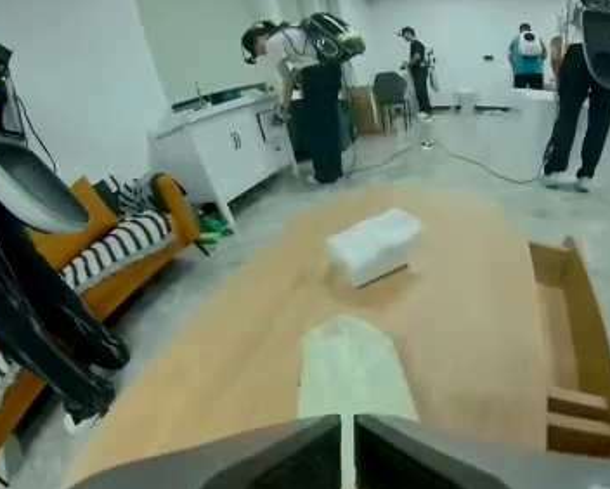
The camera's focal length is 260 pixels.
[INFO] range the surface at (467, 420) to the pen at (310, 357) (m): not in view
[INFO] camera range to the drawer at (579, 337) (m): 0.26
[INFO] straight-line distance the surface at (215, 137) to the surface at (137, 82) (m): 0.75
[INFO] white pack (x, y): (373, 247)
